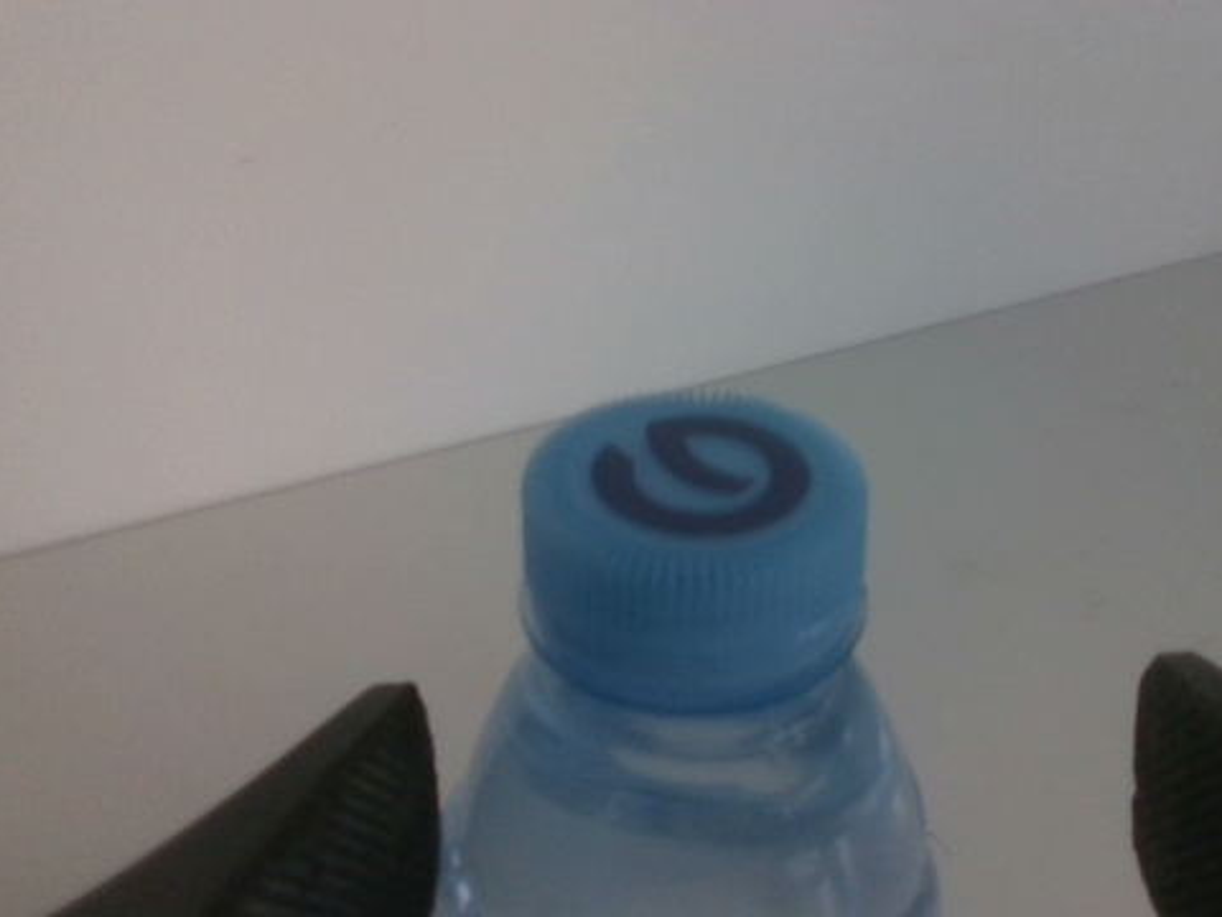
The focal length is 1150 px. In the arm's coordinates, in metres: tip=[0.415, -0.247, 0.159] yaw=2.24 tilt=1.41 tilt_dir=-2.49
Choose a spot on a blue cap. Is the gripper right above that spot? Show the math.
Blue cap: pixel (696, 541)
Going straight down, the gripper lands: below the picture
Error right in the picture ≈ -0.011 m
Error up in the picture ≈ 0.217 m
Picture right, in the arm's axes = (cos(yaw), sin(yaw)) = (cos(2.24), sin(2.24)) = (-0.620, 0.784)
Picture up, in the arm's axes = (-sin(yaw), cos(yaw)) = (-0.784, -0.620)
Move = error right × picture right + error up × picture up = -0.011 × (-0.620, 0.784) + 0.217 × (-0.784, -0.620) = (-0.163, -0.143) m
New position = tip + move = (0.415, -0.247) + (-0.163, -0.143) = (0.252, -0.390) m
Distance to move = √((-0.163)² + (-0.143)²) = 0.217 m
Lined up (within 0.02 m)? 0.217 ≥ 0.02, so no
